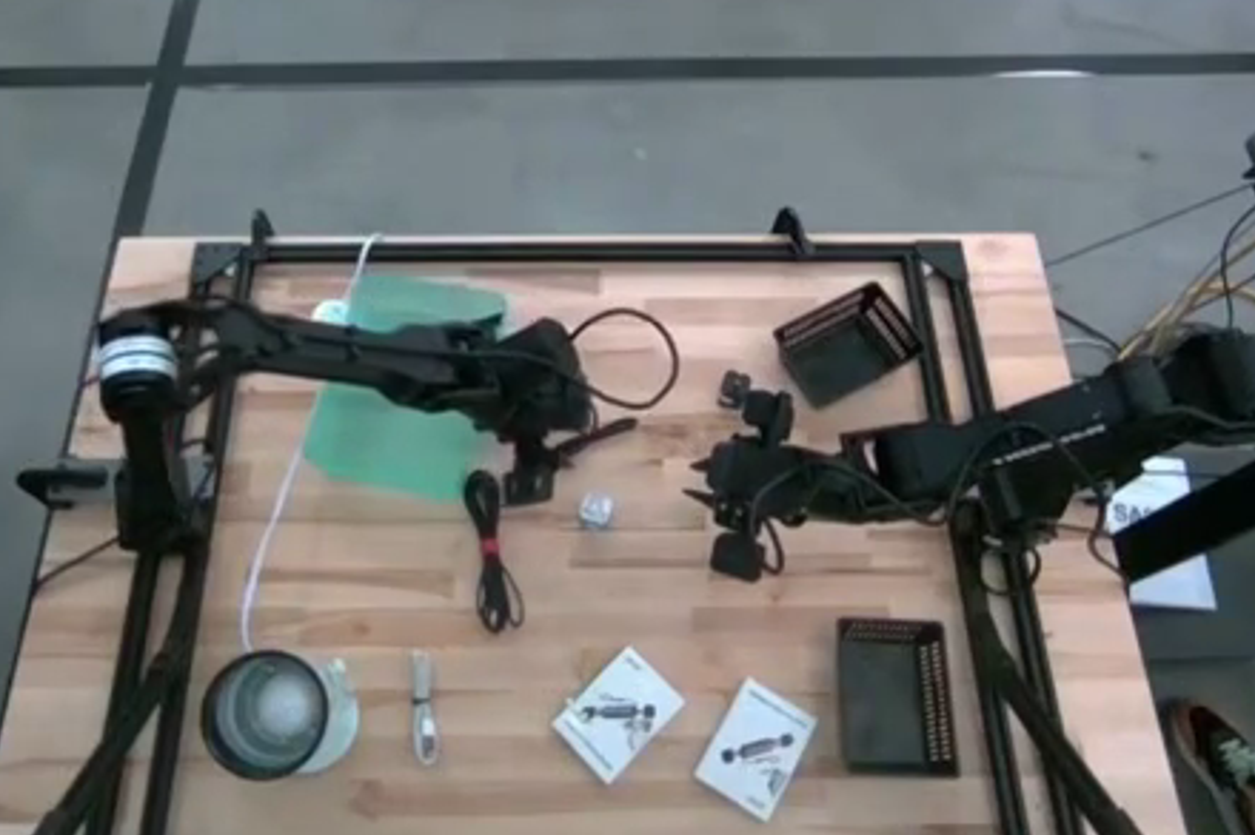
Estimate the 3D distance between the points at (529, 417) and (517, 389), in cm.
6.0
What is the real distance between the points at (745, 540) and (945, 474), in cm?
20.2
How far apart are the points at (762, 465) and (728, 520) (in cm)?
12.8
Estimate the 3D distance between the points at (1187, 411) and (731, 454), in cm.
35.5
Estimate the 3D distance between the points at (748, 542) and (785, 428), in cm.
12.7
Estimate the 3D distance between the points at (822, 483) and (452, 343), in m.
0.352
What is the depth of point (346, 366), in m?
0.766
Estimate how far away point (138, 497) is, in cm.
88.2
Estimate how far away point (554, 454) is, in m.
0.971
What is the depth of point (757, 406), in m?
0.912
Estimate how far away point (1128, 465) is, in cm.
80.4
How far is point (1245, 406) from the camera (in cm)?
67.7
